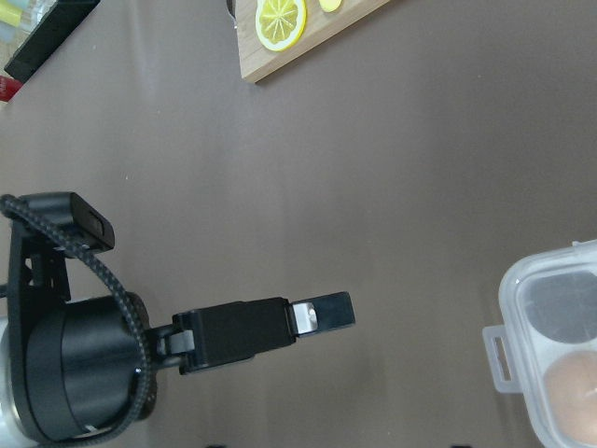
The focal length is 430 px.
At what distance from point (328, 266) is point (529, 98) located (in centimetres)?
19.6

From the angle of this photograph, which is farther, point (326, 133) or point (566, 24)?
point (326, 133)

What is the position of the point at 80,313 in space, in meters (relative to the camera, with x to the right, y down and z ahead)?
(-0.104, 0.043, 0.204)

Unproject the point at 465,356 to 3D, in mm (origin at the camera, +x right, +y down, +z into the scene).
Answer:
(112, 90, 292)

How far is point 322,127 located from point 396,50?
0.293ft

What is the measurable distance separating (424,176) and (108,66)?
60.2cm

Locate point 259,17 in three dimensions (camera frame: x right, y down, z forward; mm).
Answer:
(-38, -197, 413)

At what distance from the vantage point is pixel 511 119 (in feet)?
0.93

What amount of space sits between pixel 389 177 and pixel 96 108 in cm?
58.6

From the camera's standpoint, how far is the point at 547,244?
26.5 centimetres

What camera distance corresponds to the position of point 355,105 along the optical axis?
0.37m

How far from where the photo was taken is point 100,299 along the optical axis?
209 mm

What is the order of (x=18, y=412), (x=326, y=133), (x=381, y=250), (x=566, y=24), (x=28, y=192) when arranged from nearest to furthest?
(x=18, y=412), (x=566, y=24), (x=381, y=250), (x=326, y=133), (x=28, y=192)

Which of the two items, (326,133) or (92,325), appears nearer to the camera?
(92,325)

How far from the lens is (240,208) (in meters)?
0.46

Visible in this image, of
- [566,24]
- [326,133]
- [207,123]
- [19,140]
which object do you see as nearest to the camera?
[566,24]

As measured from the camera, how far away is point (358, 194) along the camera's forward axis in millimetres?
359

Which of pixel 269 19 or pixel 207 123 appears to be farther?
pixel 207 123

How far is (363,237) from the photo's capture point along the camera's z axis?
35.3cm

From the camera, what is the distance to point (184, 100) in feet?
1.79

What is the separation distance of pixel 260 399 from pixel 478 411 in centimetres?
21.1

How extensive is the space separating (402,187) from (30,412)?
269 millimetres

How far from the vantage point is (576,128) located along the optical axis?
0.848ft
